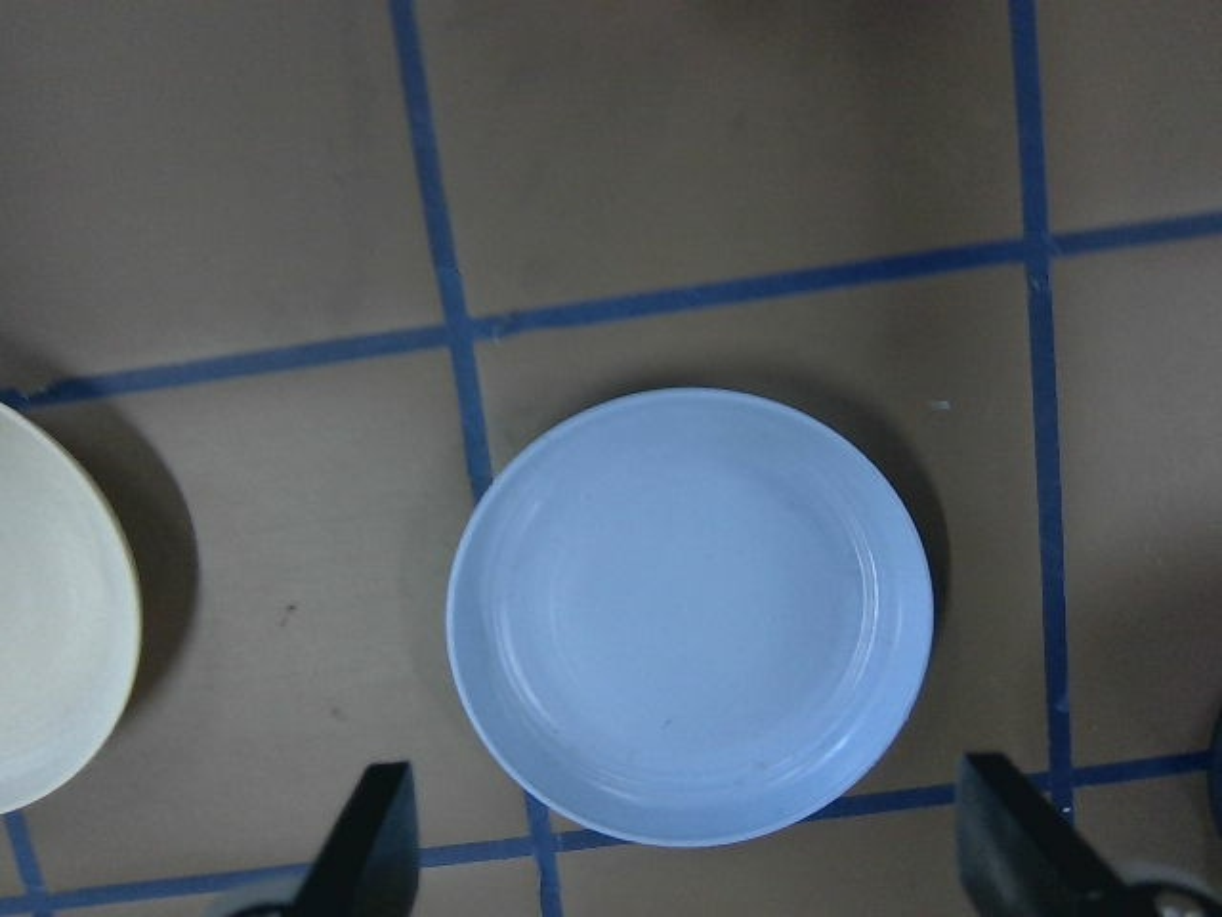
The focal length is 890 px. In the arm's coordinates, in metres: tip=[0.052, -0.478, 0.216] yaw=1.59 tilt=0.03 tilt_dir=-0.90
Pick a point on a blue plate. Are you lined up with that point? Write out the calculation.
Blue plate: at (690, 619)
Going straight down, the gripper lands at: (656, 525)
Offset right in the picture ≈ 0.014 m
Offset up in the picture ≈ -0.043 m
Picture right, in the arm's axes = (cos(yaw), sin(yaw)) = (cos(1.59), sin(1.59)) = (-0.019, 1.000)
Picture up, in the arm's axes = (-sin(yaw), cos(yaw)) = (-1.000, -0.019)
Move = offset right × picture right + offset up × picture up = 0.014 × (-0.019, 1.000) + (-0.043) × (-1.000, -0.019) = (0.043, 0.015) m
Target = tip + move = (0.052, -0.478) + (0.043, 0.015) = (0.095, -0.463) m
Distance to move = √(0.043² + 0.015²) = 0.046 m
Lined up (within 0.02 m)? 0.046 ≥ 0.02, so no
